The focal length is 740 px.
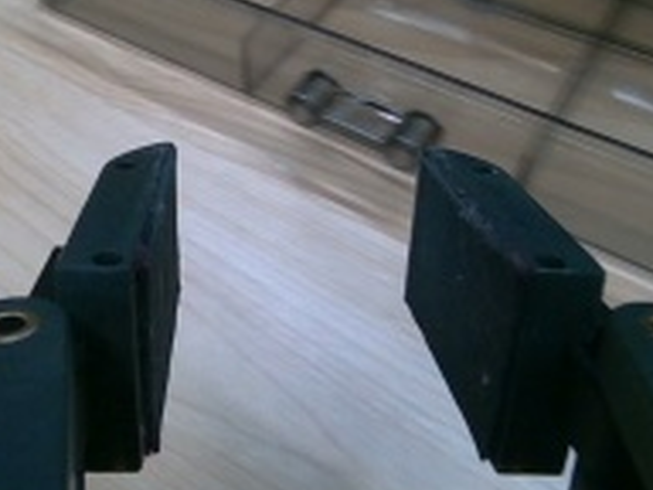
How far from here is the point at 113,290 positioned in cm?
7.2

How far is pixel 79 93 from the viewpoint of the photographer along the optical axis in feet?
0.621

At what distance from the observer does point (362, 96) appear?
0.546 feet

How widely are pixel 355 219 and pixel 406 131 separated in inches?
0.91

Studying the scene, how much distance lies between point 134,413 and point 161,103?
0.413 feet

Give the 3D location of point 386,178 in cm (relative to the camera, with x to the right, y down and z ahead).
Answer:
(1.3, -1.6, 17.6)

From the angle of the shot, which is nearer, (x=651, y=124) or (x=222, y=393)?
(x=222, y=393)

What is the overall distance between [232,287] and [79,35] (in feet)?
0.322

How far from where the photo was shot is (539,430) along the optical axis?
84 mm

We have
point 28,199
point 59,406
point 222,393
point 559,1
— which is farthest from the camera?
point 559,1

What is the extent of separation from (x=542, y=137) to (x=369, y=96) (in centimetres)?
3.8

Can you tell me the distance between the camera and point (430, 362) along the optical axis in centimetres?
14.8

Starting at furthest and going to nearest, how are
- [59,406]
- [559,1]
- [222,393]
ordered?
[559,1] > [222,393] > [59,406]

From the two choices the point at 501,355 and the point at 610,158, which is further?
the point at 610,158

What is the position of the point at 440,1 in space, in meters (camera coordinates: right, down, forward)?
(0.032, -0.070, 0.213)

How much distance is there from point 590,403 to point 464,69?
0.135 metres

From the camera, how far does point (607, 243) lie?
0.165 metres

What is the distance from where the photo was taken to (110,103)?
0.187m

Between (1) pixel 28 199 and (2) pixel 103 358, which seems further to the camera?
(1) pixel 28 199

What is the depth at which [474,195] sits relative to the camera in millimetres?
92

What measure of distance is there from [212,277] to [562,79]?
106 mm

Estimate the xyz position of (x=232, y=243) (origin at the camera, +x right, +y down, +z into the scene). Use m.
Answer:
(-0.021, -0.001, 0.163)

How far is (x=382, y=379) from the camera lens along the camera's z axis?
146mm
